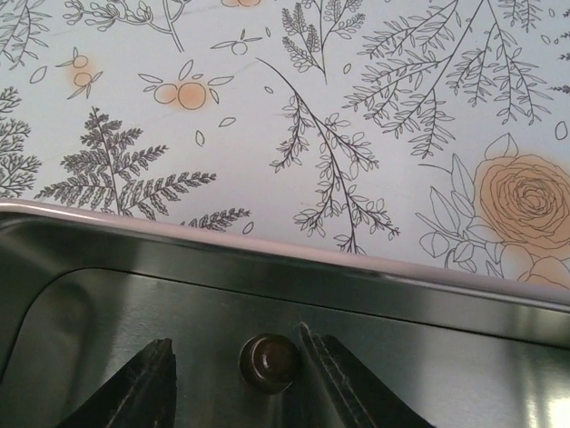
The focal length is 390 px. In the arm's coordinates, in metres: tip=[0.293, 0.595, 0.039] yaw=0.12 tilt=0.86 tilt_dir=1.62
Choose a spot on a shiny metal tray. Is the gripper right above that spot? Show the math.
Shiny metal tray: pixel (123, 250)
Where the gripper would land: (243, 362)
Offset right in the picture ≈ -0.030 m
Offset up in the picture ≈ 0.025 m
Picture right, in the arm's axes = (cos(yaw), sin(yaw)) = (cos(0.12), sin(0.12)) = (0.993, 0.120)
Picture up, in the arm's axes = (-sin(yaw), cos(yaw)) = (-0.120, 0.993)
Move = offset right · picture right + offset up · picture up = -0.030 · (0.993, 0.120) + 0.025 · (-0.120, 0.993) = (-0.033, 0.021) m
New position = tip + move = (0.293, 0.595) + (-0.033, 0.021) = (0.260, 0.616) m
Distance to move = √((-0.033)² + 0.021²) = 0.039 m
Lined up (within 0.02 m)? 0.039 ≥ 0.02, so no
